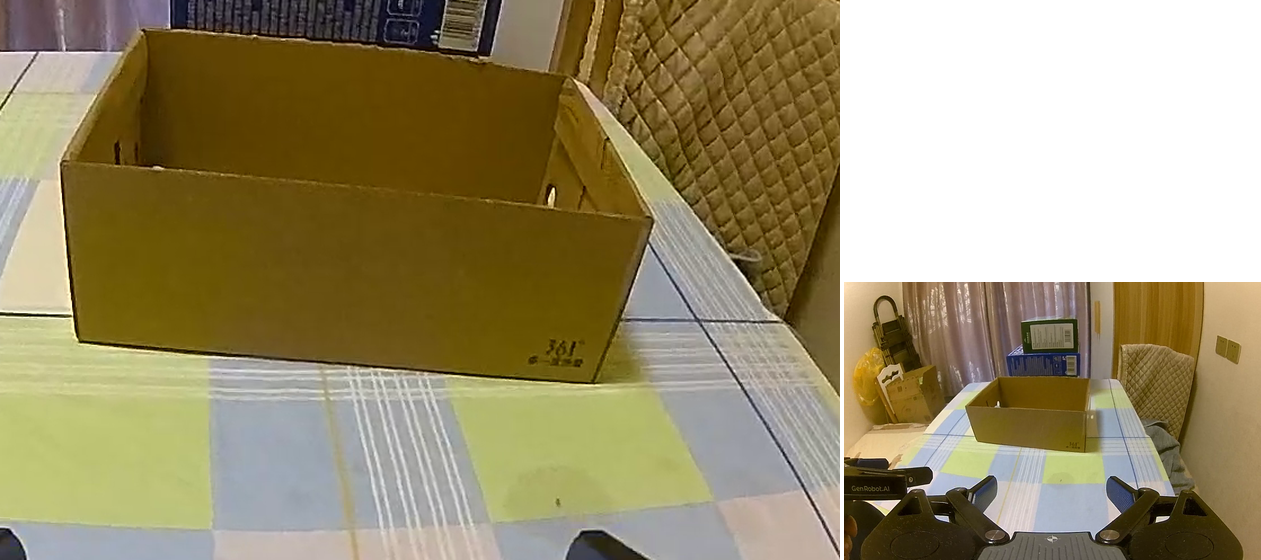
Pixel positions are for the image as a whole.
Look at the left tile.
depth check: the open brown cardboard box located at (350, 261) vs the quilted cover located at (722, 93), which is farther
The quilted cover
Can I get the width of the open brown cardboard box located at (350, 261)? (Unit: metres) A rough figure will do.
0.33 m
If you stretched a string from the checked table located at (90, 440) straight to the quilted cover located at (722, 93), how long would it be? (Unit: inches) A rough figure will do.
34 in
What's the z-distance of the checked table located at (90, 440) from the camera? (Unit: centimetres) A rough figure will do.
46 cm
